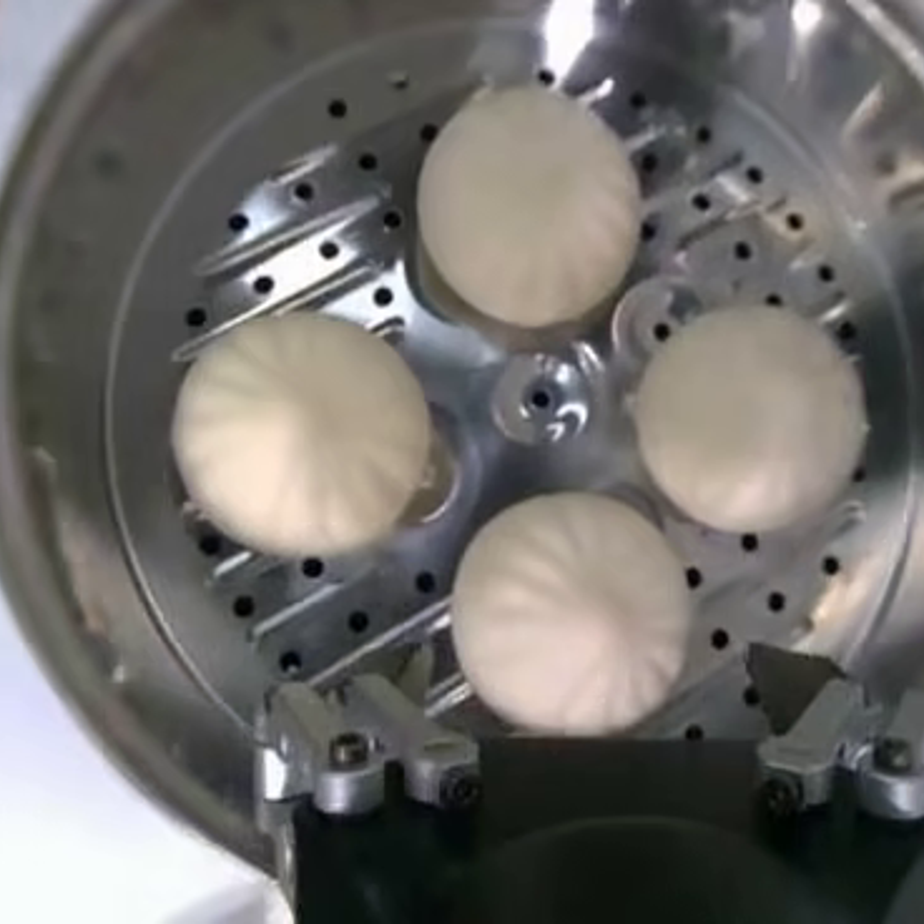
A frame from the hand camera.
What's the grasp width for the round baozi at column 302, row 428? Answer in m. Just the number.

0.073

